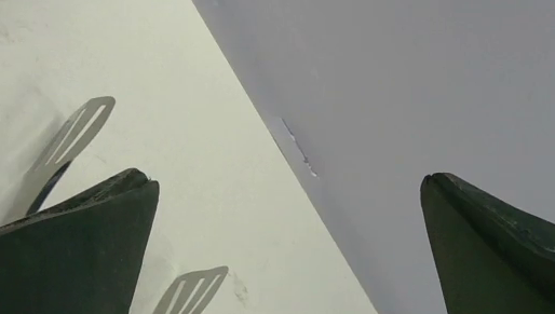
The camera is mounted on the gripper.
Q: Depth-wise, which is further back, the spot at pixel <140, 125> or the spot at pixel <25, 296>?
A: The spot at pixel <140, 125>
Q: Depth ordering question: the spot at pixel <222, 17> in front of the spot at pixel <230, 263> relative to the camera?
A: No
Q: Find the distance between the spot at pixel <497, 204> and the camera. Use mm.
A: 110 mm
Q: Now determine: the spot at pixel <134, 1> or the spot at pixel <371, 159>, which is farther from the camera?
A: The spot at pixel <371, 159>
